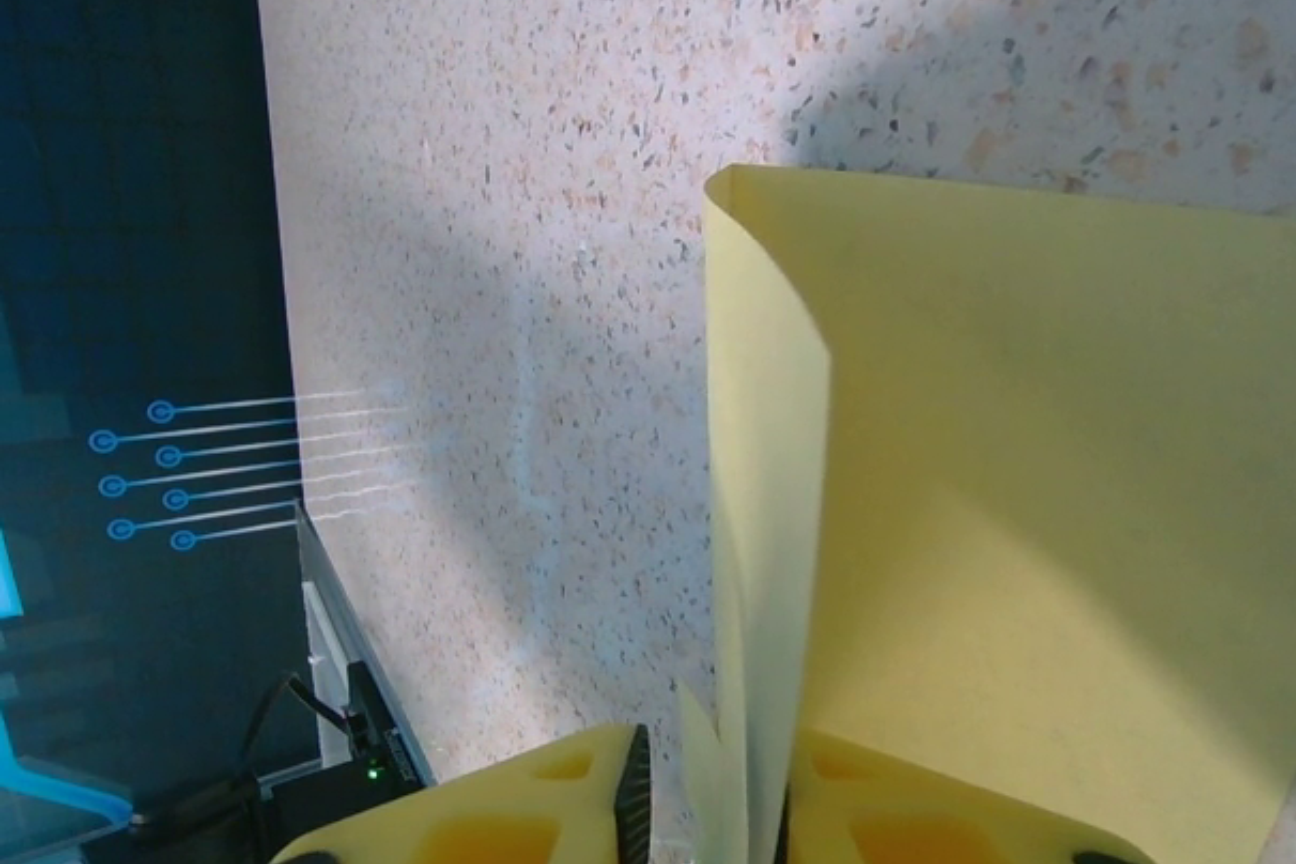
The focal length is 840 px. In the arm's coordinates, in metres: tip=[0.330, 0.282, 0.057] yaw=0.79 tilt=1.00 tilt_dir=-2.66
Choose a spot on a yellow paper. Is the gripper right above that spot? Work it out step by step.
Yellow paper: pixel (1091, 595)
Where the gripper would land: (971, 657)
Offset right in the image ≈ 0.017 m
Offset up in the image ≈ 0.014 m
Image right, in the arm's axes = (cos(yaw), sin(yaw)) = (cos(0.79), sin(0.79)) = (0.704, 0.710)
Image up, in the arm's axes = (-sin(yaw), cos(yaw)) = (-0.710, 0.704)
Move = offset right × image right + offset up × image up = 0.017 × (0.704, 0.710) + 0.014 × (-0.710, 0.704) = (0.002, 0.022) m
Target = tip + move = (0.330, 0.282) + (0.002, 0.022) = (0.332, 0.304) m
Length of the move = √(0.002² + 0.022²) = 0.022 m
Lined up (within 0.02 m)? 0.022 ≥ 0.02, so no
